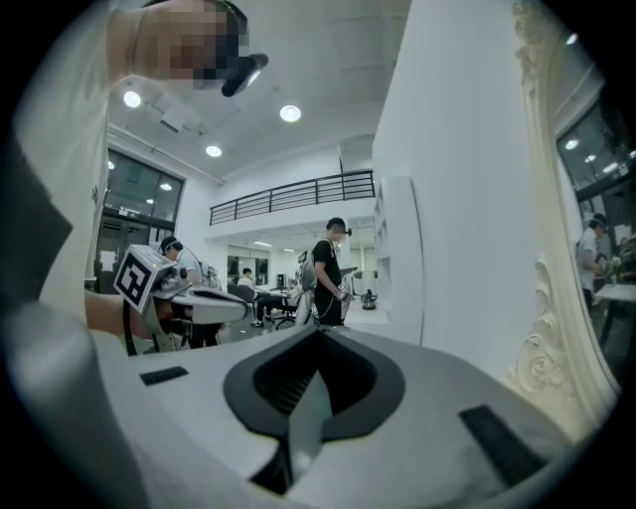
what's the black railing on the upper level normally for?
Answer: stopping people from falling off
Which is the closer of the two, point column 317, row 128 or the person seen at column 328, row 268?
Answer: Should be the person seen at column 328, row 268.
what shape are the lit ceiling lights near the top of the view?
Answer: They look round.
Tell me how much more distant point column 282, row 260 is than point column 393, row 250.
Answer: It's 4.83 m farther away.
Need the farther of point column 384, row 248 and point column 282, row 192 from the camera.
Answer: That would be point column 282, row 192.
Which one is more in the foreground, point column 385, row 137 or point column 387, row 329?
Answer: Point column 387, row 329 is nearer.
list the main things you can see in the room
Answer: There are several people, a balcony with a railing, white shelving, ceiling lights, windows and an ornate mirror.
